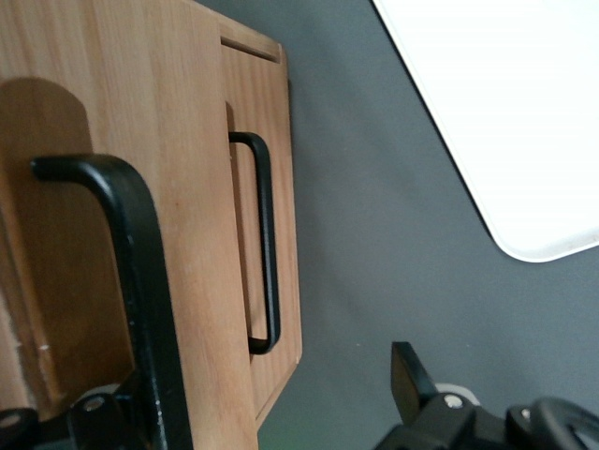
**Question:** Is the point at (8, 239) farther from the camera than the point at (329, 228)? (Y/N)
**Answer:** N

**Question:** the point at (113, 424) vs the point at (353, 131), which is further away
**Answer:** point at (353, 131)

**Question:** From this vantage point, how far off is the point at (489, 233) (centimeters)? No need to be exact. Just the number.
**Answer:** 33

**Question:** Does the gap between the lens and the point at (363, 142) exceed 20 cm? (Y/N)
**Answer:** Y

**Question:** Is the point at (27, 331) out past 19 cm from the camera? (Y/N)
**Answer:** N

